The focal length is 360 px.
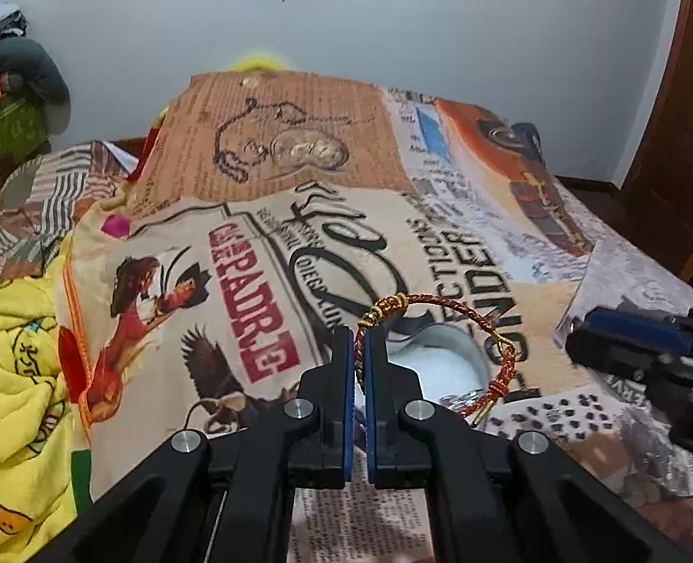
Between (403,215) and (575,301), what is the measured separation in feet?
0.66

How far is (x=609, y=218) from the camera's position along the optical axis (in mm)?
1628

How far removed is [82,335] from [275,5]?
1277 mm

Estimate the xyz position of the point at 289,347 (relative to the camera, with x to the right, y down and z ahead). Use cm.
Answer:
(-3.9, 4.6, 24.5)

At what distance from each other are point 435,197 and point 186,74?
120.4 centimetres

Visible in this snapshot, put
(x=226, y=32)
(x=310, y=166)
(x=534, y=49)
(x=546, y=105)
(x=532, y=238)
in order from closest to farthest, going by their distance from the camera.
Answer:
(x=532, y=238), (x=310, y=166), (x=226, y=32), (x=534, y=49), (x=546, y=105)

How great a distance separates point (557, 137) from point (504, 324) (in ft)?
5.86

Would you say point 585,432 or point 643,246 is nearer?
point 585,432

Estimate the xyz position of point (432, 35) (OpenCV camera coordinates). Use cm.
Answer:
(33.5, -96.7, 116.5)

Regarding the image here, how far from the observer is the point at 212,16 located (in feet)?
3.31

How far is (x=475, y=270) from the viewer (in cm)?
31.0

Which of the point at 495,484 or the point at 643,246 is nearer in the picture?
the point at 495,484

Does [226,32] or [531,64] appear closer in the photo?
[226,32]

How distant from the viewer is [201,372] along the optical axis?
9.26 inches

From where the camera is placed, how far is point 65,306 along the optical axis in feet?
1.02

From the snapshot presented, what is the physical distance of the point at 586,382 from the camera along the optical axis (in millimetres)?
260

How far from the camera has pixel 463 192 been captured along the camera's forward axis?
54.4 centimetres

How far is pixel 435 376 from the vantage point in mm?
224

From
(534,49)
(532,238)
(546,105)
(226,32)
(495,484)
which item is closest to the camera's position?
(495,484)

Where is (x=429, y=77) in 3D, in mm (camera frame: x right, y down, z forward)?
(339, -838, 1299)

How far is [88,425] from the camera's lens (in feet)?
0.83

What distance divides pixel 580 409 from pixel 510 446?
0.796ft

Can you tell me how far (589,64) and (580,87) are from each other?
13.9 cm
